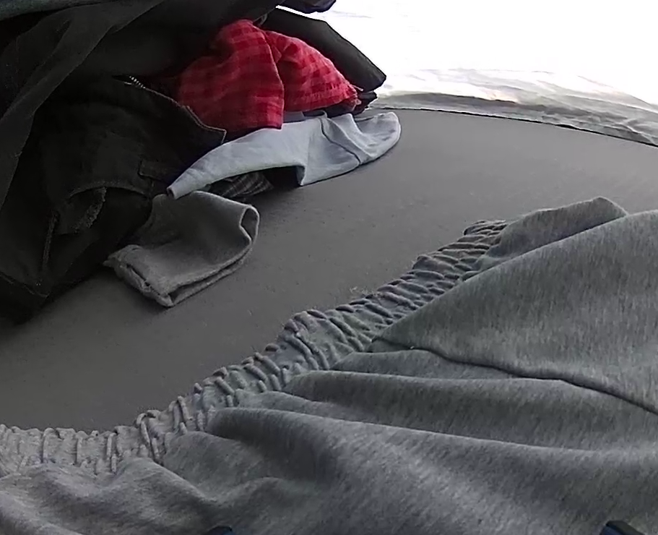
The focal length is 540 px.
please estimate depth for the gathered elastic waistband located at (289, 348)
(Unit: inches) 9 inches
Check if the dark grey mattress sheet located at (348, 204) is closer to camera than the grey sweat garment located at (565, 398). no
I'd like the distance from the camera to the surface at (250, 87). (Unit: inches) 16 inches
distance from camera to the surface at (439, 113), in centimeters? 65 centimeters
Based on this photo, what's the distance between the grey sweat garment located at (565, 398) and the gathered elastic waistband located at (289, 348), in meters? 0.11 meters
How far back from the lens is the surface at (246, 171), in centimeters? 37 centimeters
